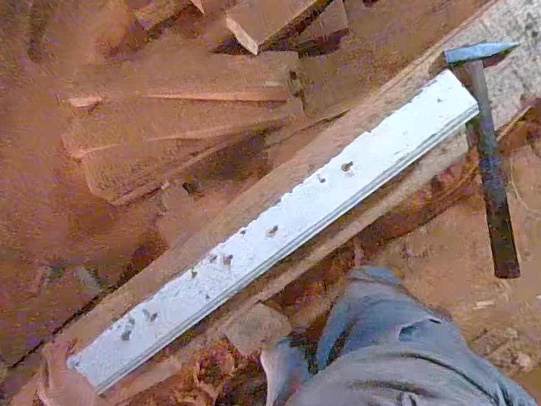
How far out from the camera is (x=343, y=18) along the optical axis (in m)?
1.07

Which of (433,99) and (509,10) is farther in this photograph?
(509,10)

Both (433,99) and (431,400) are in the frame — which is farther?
(433,99)

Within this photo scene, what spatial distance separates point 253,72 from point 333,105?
24.5 cm

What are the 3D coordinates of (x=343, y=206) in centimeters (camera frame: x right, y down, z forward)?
(8.3, 0.4, 45.8)

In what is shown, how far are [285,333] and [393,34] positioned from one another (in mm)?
918

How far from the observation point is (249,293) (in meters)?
0.58

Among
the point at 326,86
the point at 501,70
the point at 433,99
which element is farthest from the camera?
the point at 326,86

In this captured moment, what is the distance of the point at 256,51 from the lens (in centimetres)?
93.9

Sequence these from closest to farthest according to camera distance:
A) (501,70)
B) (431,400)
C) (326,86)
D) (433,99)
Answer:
(431,400) → (433,99) → (501,70) → (326,86)

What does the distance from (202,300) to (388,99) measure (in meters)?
0.37

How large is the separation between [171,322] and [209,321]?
0.402ft

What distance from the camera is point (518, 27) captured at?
543mm

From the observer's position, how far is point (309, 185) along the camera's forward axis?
0.45m

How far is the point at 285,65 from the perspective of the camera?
98.8 centimetres

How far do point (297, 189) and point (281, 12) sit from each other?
0.77 meters

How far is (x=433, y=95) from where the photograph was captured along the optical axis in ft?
1.46

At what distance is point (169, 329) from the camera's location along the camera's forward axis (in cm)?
46.4

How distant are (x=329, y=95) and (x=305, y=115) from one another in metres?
0.10

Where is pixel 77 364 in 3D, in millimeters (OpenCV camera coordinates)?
(-235, 196, 471)

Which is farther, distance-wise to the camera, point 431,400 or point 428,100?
point 428,100

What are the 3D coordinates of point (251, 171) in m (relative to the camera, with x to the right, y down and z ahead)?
(-0.056, -0.091, 1.150)

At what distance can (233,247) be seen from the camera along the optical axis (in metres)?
0.46
